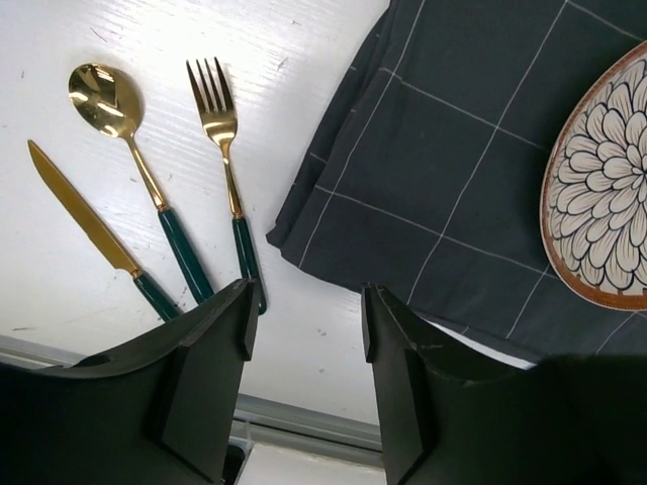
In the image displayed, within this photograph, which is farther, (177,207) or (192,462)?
(177,207)

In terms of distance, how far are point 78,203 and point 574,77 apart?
1.195ft

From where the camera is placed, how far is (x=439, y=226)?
0.307m

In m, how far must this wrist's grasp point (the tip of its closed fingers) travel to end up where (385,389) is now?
0.056

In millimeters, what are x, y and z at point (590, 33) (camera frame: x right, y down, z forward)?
(182, -145, 267)

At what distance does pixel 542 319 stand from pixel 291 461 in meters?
0.267

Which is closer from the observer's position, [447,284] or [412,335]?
[412,335]

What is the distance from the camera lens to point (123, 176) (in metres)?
0.280

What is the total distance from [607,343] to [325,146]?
30.9cm

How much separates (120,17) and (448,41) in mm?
210

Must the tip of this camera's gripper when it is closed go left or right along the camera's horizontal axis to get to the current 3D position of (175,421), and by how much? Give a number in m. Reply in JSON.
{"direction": "left", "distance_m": 0.022}

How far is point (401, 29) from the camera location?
0.252 meters

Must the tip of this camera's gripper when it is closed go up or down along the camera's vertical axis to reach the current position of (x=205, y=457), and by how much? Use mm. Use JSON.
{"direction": "down", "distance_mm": 34}

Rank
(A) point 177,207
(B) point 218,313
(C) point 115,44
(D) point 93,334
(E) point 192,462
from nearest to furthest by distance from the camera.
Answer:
(E) point 192,462, (B) point 218,313, (C) point 115,44, (A) point 177,207, (D) point 93,334

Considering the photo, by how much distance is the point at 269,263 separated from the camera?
0.313 m

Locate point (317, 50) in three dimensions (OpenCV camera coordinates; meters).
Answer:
(-0.004, -0.129, 0.259)

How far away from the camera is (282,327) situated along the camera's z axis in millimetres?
335

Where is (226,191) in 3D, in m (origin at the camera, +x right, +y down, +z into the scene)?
(-0.070, -0.040, 0.290)

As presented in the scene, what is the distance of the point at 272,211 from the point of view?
0.976ft

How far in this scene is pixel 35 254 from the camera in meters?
0.295

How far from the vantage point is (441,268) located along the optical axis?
31.9 cm

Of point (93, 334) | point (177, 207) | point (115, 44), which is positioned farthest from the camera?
point (93, 334)

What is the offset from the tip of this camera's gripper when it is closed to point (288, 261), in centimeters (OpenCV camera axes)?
(-2.0, -0.5, 14.8)

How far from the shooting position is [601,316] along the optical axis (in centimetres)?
34.2

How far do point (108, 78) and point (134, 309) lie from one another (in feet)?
0.566

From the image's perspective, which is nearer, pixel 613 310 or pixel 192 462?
pixel 192 462

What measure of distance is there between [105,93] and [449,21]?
22.6cm
